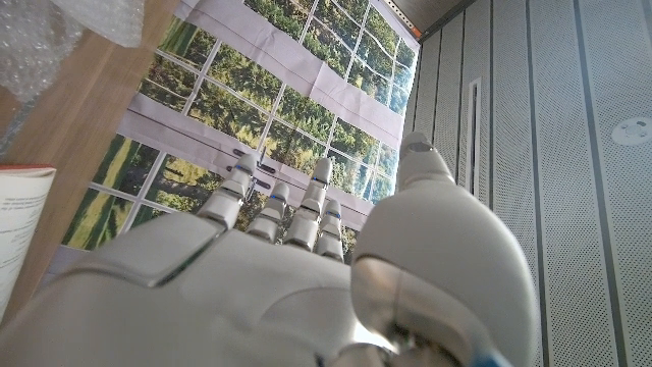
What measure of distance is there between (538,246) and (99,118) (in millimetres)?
1568

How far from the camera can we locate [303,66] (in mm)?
757

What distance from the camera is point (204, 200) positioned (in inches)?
22.79

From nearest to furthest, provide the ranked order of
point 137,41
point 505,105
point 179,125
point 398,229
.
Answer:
1. point 398,229
2. point 137,41
3. point 179,125
4. point 505,105

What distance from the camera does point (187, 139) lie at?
0.571 meters

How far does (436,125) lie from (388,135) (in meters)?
1.075

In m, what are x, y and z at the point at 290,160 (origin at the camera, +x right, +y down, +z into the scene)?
(-0.121, -0.087, 0.695)

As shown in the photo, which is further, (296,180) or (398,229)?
(296,180)

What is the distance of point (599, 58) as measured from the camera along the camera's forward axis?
1052 millimetres

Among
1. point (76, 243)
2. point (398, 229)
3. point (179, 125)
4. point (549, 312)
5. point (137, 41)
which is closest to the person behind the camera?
point (398, 229)

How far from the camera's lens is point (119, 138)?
50.7 centimetres

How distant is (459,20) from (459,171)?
124.1 centimetres

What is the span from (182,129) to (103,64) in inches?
7.82

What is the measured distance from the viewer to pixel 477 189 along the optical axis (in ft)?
4.437

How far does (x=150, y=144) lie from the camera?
0.533m

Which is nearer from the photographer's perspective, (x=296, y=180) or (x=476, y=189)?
(x=296, y=180)

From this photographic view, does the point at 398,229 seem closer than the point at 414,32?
Yes

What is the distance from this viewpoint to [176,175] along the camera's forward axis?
55.3cm

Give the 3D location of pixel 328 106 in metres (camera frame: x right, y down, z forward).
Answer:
(-0.006, -0.271, 0.786)

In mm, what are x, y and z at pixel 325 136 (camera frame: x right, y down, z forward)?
(-16, -171, 760)

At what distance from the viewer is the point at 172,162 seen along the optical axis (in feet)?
1.809

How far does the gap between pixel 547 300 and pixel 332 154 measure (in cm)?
109.2

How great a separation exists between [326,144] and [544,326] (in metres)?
1.154
